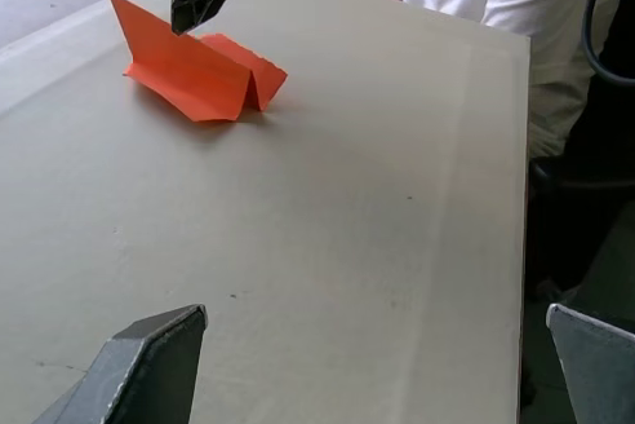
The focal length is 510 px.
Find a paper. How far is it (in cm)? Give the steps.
Location: (208, 76)
Edges: (121, 27), (263, 109)
Size in the image = √((263 - 121)² + (109 - 27)²) = 164 px
Real size ≈ 11.3 cm
Depth = focal length · real size / size in the image = 510 · 11.3 / 164 = 35.1 cm
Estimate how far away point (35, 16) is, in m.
0.371
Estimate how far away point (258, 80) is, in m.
0.345
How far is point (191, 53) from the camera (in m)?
0.335
